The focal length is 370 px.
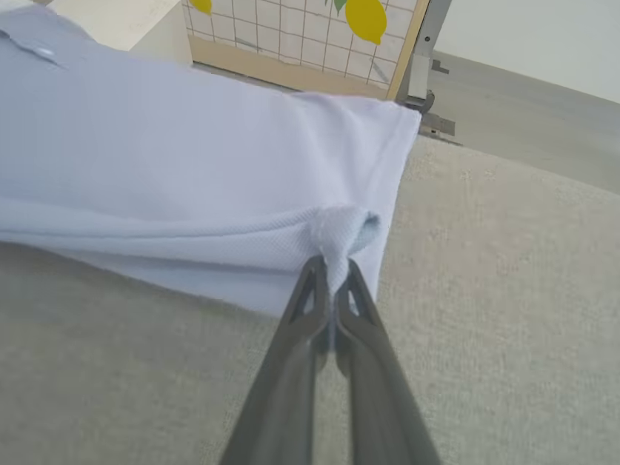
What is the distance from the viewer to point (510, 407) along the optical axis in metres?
0.180

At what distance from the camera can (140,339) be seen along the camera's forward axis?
0.585ft

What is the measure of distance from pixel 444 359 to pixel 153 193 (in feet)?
0.602

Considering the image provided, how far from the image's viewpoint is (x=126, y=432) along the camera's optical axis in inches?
6.23

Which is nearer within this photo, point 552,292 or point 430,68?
point 552,292

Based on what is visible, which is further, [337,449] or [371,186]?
[371,186]

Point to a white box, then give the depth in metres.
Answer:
[121,15], 0.690 metres

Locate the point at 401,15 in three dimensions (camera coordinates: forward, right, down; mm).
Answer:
(637, 162, -383)

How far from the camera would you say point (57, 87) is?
10.23 inches

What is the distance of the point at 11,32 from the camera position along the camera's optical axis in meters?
0.295

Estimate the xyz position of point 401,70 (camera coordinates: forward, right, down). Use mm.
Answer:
(721, 183, -321)

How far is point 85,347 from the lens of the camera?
0.174m

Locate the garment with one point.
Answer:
(340, 238)

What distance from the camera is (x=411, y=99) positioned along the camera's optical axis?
767 mm

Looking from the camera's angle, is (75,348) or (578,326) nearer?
(75,348)

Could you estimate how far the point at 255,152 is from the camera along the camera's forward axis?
241 mm

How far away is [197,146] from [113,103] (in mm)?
73

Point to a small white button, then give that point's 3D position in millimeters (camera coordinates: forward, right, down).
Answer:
(44, 52), at (280, -205, -139)

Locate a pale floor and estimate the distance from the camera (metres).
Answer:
[548,108], 0.882 metres

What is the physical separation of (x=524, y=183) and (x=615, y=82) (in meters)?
0.771
